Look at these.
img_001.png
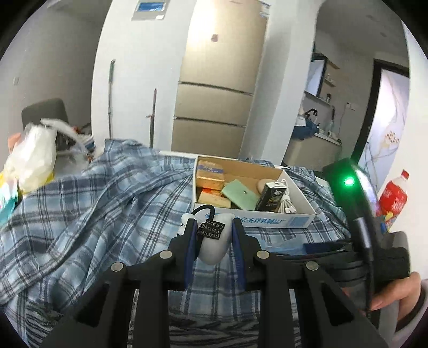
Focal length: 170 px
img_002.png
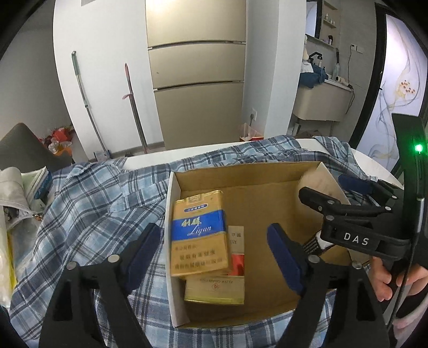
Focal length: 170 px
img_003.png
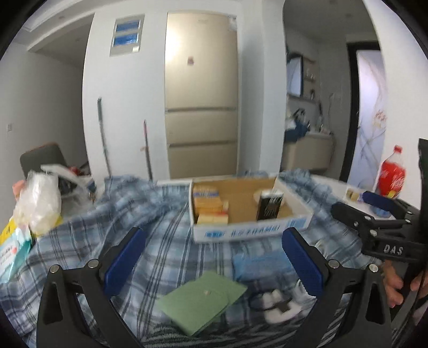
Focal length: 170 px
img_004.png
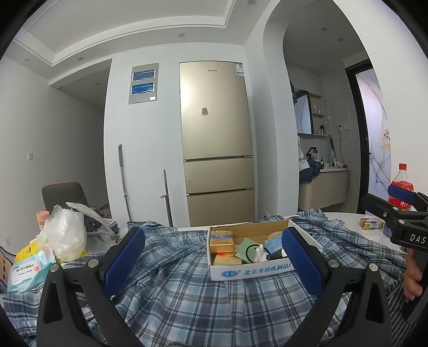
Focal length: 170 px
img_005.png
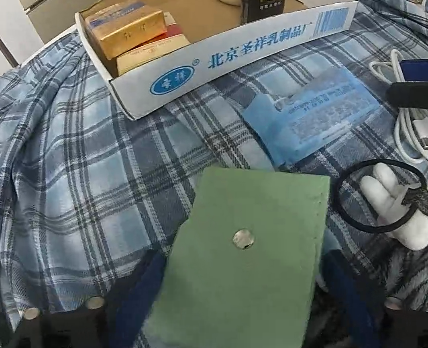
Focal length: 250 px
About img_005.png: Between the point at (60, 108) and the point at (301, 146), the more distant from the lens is the point at (60, 108).
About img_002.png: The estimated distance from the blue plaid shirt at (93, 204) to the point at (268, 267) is 10.3 inches.
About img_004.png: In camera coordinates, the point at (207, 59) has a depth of 61.6 inches.
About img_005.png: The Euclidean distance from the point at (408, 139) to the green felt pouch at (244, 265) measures 5.5 inches.
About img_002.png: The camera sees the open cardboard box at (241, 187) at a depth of 9.7 inches.
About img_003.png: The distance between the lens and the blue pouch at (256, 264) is 7.9 inches.
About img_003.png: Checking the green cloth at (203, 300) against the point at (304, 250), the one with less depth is the point at (304, 250).
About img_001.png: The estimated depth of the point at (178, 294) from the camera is 6.1 inches.
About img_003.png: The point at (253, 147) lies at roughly 59.5 inches from the camera.
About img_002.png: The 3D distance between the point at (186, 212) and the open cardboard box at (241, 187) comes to 4.2 inches.
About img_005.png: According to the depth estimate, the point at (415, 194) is 3.6 inches from the camera.
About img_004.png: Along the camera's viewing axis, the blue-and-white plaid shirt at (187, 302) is 8.6 inches out.
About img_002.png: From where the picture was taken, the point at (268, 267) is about 6.5 inches away.
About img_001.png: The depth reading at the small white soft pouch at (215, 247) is 4.3 inches.
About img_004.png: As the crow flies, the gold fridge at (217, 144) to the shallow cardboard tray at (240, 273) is 39.9 inches.
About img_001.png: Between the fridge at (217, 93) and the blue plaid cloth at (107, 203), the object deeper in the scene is the fridge.
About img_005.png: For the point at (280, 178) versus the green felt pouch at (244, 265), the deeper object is the point at (280, 178).
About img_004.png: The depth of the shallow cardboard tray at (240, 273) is 10.5 inches.
